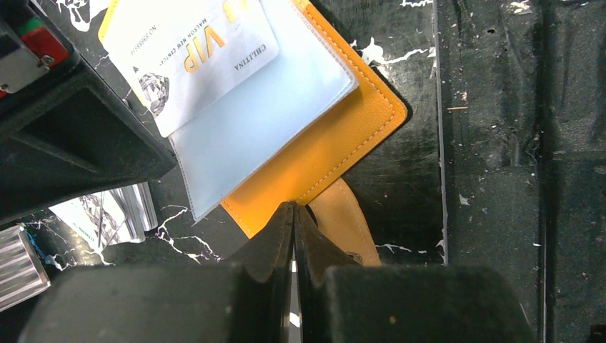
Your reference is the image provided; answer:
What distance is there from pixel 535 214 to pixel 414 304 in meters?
0.115

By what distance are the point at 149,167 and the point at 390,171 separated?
4.06 inches

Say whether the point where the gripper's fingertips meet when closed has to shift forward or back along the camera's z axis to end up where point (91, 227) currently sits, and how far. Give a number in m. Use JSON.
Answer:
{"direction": "forward", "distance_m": 0.058}

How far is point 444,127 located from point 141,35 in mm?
155

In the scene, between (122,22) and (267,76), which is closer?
(267,76)

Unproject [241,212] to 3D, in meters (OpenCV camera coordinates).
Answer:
(-0.030, 0.021, 0.167)

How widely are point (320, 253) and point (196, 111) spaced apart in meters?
0.103

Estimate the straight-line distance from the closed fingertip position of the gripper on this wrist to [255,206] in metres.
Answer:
0.023

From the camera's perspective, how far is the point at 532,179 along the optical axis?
0.113 metres

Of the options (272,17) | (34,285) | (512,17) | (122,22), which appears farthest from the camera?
(34,285)

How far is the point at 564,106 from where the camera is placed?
0.101 meters

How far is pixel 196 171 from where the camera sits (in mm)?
155

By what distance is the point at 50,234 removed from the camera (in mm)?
287

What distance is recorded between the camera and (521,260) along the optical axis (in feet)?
0.398

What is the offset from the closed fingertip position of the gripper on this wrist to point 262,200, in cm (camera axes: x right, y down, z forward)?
(-1.5, -0.4, 0.9)

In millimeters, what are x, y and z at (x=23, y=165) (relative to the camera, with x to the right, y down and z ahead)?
(-86, -3, 96)

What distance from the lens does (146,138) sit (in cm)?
12.1

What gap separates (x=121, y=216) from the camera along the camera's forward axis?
7.52 inches

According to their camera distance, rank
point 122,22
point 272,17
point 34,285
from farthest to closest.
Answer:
point 34,285, point 122,22, point 272,17

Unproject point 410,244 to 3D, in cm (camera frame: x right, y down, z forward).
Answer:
(4.8, 3.0, 13.1)

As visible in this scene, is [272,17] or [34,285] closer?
[272,17]

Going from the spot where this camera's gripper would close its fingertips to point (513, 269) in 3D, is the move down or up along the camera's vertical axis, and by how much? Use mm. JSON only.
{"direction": "down", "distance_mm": 21}

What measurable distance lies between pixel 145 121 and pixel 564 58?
20.2 centimetres

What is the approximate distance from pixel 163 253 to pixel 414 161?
0.176m

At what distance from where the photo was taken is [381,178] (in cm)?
13.0

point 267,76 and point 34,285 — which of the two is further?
point 34,285

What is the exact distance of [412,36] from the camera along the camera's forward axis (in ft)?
0.370
